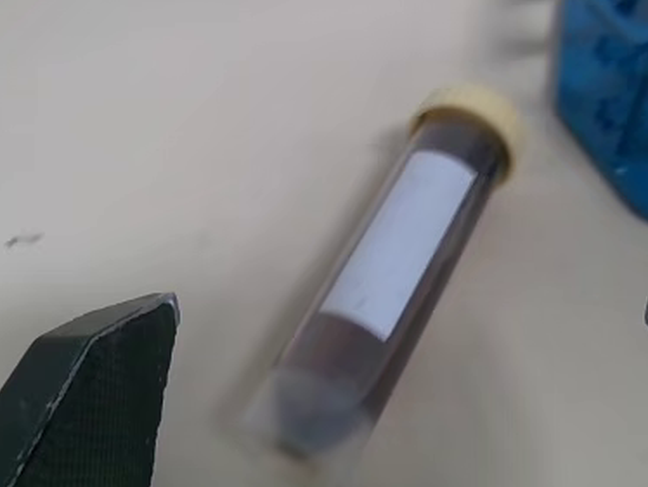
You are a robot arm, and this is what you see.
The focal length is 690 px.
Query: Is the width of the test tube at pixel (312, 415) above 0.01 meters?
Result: yep
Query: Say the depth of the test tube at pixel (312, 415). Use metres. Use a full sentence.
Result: The distance between the camera and the test tube at pixel (312, 415) comes out to 0.143 meters.
